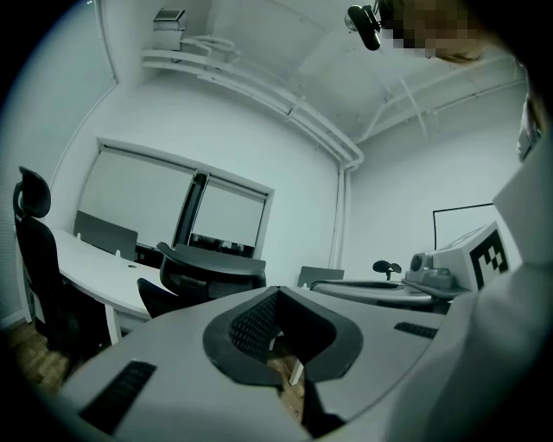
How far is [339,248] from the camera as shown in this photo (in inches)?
68.91

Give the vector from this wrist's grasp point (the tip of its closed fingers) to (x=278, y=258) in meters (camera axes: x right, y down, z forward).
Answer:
(0.016, 0.321, 1.216)

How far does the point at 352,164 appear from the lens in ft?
5.920

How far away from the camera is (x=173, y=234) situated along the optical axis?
3.350 feet

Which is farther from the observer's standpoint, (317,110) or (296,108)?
(317,110)

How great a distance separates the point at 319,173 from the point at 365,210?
0.877 m

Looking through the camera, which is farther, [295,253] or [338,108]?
[338,108]

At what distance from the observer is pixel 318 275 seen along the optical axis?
1.400 metres

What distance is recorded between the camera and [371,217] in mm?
1621

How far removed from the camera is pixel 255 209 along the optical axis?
4.805 feet

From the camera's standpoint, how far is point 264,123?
1.426 meters

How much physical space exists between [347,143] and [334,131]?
0.277 m

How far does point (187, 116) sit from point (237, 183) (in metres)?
0.947

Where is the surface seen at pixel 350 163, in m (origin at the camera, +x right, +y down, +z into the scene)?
(1.166, -0.931, 1.805)

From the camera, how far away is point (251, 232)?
4.648 ft

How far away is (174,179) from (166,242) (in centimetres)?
60.8

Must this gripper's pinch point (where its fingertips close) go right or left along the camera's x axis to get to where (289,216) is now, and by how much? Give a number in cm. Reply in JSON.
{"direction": "right", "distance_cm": 13.2}

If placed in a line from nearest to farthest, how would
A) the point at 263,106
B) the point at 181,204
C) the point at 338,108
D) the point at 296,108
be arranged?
the point at 181,204 < the point at 296,108 < the point at 263,106 < the point at 338,108

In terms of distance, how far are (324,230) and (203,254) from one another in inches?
56.43

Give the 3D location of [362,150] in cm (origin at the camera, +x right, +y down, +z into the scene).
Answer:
(157.3, -131.7, 196.7)

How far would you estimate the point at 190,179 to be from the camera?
1.132 metres

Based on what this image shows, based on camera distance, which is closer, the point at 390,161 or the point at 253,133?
the point at 253,133

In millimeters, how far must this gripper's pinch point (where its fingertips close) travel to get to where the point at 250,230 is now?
1340

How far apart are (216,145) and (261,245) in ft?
3.660

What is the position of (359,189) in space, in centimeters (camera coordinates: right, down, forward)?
(134.6, -53.3, 187.3)

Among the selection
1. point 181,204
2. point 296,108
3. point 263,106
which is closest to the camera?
point 181,204

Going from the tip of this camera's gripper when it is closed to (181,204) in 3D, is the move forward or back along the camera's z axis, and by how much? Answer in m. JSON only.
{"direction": "forward", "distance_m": 0.971}
